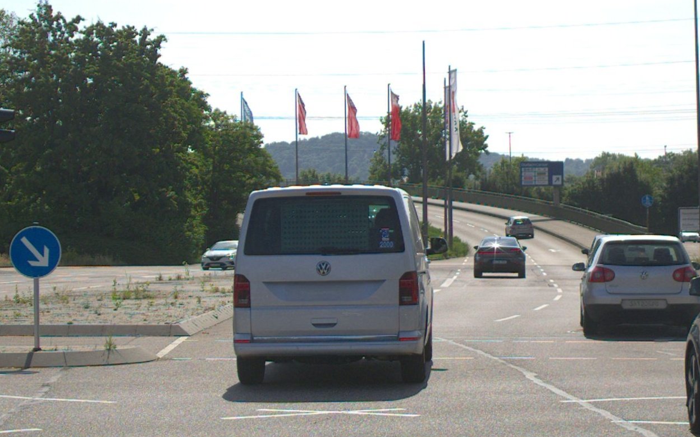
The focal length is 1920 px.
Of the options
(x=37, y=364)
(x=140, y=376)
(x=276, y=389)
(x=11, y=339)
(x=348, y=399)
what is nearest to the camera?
(x=348, y=399)

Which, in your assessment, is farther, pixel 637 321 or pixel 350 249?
pixel 637 321

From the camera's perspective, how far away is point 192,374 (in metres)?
20.1

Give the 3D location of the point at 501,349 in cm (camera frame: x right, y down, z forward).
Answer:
(192, 165, 2439)

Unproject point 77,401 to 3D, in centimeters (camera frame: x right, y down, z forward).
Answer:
(-239, 159, 1682)

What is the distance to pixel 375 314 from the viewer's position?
17.6 meters

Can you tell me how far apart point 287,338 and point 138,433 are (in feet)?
13.2

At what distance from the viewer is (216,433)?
45.4ft

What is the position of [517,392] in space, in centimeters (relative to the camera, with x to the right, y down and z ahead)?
(152, 157, 1745)

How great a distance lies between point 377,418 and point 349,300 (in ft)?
8.96

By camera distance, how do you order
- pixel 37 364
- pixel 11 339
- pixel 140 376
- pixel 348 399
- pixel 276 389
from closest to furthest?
pixel 348 399, pixel 276 389, pixel 140 376, pixel 37 364, pixel 11 339

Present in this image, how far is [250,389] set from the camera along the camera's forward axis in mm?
18148

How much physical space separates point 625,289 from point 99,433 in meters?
14.5

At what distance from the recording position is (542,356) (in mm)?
22805

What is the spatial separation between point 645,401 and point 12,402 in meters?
5.47

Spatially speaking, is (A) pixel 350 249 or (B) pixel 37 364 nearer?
(A) pixel 350 249

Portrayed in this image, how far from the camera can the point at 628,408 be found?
15640mm

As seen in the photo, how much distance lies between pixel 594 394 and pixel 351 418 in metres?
3.10

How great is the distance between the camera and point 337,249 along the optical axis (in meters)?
17.6

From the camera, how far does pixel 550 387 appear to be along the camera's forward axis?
59.1 ft

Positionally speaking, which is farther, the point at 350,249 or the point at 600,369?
the point at 600,369

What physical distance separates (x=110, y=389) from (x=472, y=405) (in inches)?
155

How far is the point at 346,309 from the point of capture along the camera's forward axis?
1755 centimetres
